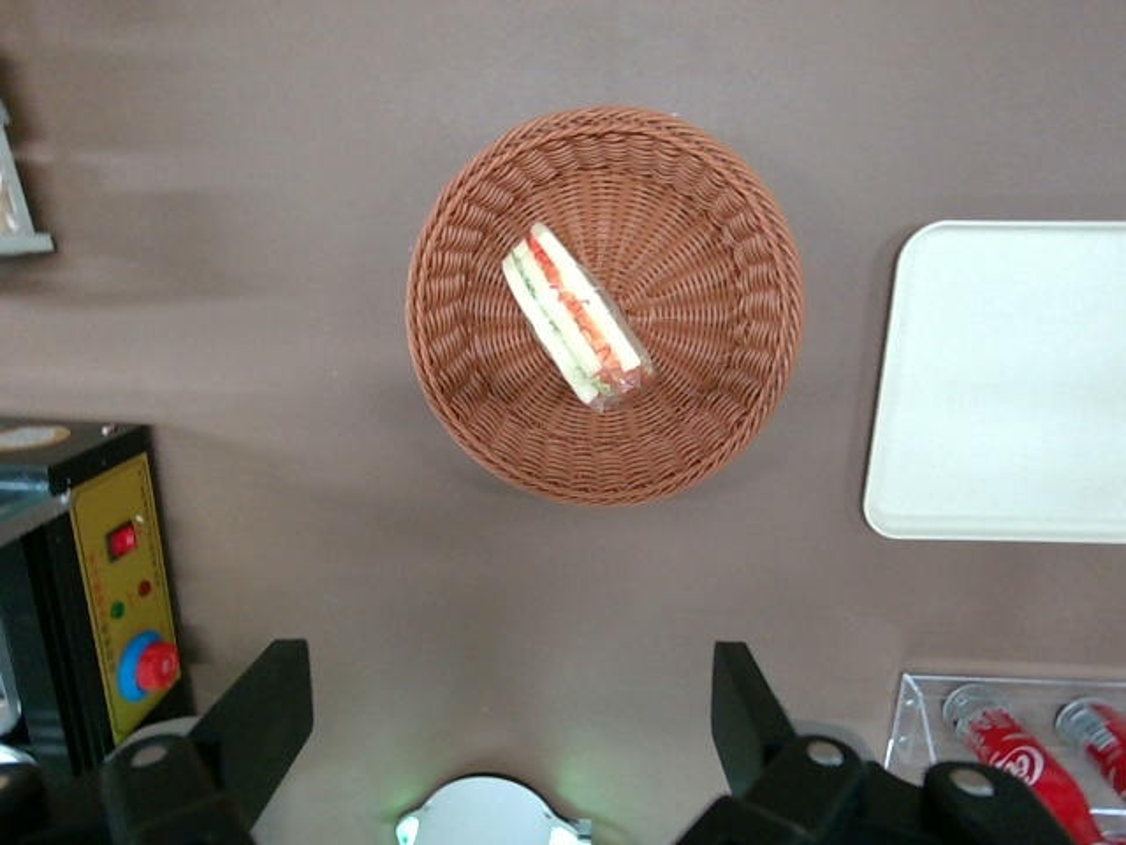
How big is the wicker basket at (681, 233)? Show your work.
Physical size ≈ 28.9 cm
Edges: (604, 108), (604, 504)
Size in the image = 504 - 108 = 396 px
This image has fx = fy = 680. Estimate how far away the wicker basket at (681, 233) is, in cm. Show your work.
Distance from the camera = focal length × physical size / size in the image = 680 × 28.9 / 396 = 49.6 cm
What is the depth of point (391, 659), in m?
0.662
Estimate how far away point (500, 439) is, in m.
0.553
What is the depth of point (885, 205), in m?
0.524
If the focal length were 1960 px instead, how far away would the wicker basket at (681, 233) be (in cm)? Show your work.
Distance from the camera = focal length × physical size / size in the image = 1960 × 28.9 / 396 = 143.0 cm
